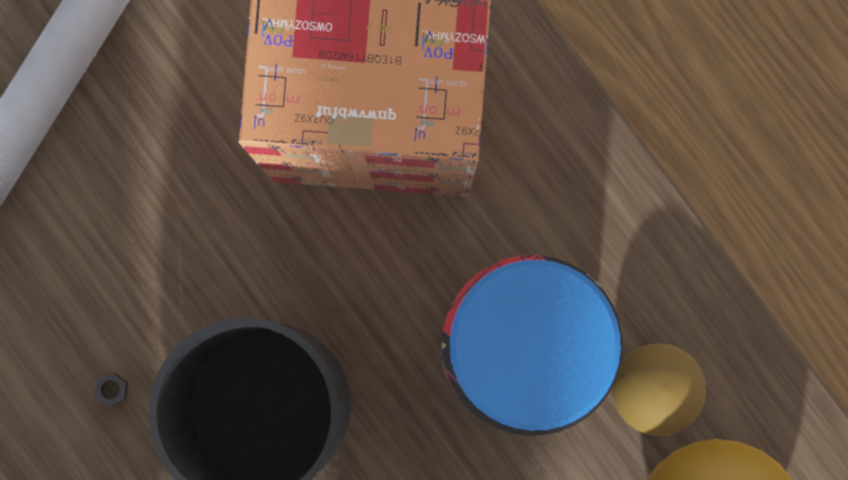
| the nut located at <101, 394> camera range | 83.4 cm |
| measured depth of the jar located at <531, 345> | 69.6 cm |
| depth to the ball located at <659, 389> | 80.1 cm |
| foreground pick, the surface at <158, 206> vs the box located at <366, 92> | the box located at <366, 92> |
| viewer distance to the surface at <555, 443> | 83.9 cm |
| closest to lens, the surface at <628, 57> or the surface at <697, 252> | the surface at <697, 252> |
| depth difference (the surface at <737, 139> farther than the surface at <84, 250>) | 64.9 cm |
